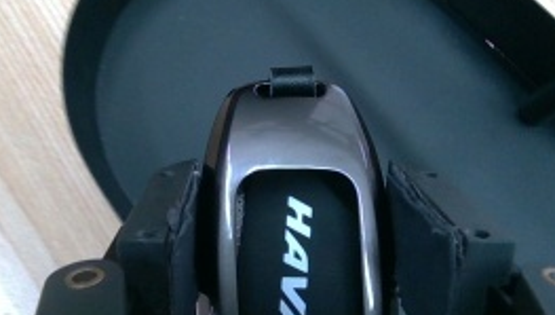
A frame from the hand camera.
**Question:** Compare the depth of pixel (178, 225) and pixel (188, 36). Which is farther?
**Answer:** pixel (188, 36)

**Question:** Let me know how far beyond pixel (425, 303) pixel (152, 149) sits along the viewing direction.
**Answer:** 102 mm

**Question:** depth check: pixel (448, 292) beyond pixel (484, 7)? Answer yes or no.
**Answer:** no

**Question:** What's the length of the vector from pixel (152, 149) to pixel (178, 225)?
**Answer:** 112 mm

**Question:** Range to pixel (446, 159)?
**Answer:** 176 mm

